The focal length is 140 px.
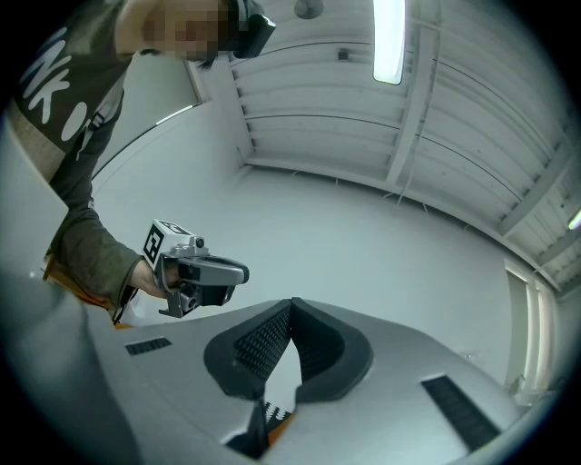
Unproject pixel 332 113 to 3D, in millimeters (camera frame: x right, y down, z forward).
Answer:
(399, -1138, 1058)

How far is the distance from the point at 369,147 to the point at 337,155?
36.7 cm

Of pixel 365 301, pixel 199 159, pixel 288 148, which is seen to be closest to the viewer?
pixel 365 301

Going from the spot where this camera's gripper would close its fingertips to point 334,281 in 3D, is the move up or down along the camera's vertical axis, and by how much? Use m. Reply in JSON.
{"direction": "down", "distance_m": 0.315}

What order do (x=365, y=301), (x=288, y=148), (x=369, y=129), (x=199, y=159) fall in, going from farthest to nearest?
(x=288, y=148) > (x=199, y=159) > (x=369, y=129) > (x=365, y=301)

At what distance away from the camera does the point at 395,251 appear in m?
1.01

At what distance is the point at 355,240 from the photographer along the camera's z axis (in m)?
1.11

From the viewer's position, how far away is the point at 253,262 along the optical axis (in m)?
1.10

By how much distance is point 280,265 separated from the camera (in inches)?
42.03

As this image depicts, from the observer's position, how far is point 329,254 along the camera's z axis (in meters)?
1.07

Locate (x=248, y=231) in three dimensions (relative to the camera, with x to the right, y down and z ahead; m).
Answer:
(-0.412, -0.003, 1.276)

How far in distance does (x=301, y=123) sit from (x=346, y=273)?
154.9cm

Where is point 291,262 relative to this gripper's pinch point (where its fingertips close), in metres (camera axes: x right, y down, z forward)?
(0.010, 0.197, 0.965)

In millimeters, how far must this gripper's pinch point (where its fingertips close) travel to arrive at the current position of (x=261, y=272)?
1007

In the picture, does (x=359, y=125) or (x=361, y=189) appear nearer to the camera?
(x=359, y=125)

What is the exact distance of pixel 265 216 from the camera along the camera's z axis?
1.35 m

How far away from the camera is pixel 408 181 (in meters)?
1.04

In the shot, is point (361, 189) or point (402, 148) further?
point (361, 189)

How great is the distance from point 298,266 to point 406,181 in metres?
1.40

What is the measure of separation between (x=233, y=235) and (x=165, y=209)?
83.7cm

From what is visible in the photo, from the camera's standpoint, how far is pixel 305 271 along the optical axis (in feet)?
3.36

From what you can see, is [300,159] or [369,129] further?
[300,159]

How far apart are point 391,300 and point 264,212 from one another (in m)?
1.35

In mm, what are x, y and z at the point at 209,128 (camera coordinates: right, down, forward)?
(-900, -1129, 1160)

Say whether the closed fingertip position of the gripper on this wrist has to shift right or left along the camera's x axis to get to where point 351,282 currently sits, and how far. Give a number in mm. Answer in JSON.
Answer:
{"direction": "right", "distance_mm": 454}

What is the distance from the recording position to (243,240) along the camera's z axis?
1227mm

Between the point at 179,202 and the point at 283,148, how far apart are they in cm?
141.2
